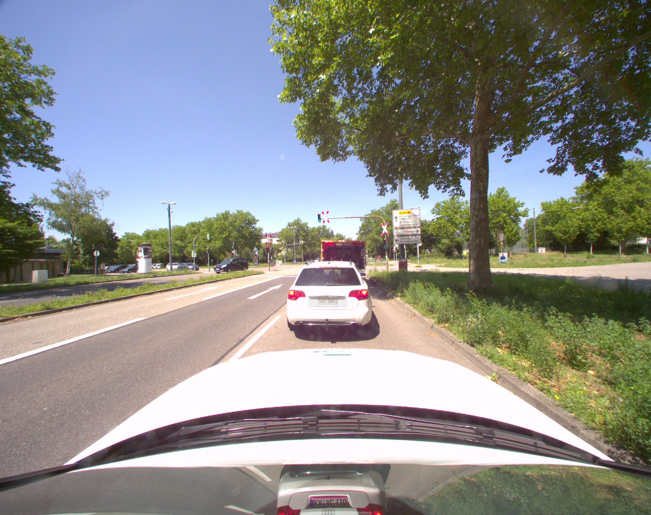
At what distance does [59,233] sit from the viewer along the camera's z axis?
3047 cm

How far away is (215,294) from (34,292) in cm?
1143

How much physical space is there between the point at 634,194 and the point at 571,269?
3951 cm

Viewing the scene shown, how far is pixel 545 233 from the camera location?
50.3 meters

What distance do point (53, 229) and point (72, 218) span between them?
4100 mm

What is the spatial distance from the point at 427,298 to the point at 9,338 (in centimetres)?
886

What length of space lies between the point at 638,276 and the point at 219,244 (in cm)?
7282

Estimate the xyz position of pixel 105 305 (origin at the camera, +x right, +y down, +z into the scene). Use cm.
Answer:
(-782, 171, 846)

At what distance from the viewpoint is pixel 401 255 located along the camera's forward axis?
65.7 m

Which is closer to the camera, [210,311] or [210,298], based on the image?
[210,311]

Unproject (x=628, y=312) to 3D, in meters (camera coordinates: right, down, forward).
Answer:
(6.22, 1.15, 5.08)

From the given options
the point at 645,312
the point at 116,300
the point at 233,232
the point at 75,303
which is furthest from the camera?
the point at 233,232

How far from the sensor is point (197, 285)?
14721 millimetres

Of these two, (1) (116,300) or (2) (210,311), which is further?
(1) (116,300)

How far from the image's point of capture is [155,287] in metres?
13.0

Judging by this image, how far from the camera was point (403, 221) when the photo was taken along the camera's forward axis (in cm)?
1836

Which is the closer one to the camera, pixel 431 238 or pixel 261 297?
pixel 261 297

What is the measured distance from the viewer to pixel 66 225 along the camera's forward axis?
31217mm

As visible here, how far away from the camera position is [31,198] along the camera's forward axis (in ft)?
92.5

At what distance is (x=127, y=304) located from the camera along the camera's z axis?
8.83 metres

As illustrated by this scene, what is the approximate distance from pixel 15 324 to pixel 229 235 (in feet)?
216

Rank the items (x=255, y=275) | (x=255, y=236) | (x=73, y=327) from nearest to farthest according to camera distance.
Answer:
(x=73, y=327)
(x=255, y=275)
(x=255, y=236)

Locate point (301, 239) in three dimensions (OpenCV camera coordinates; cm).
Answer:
(-898, -516, 7595)
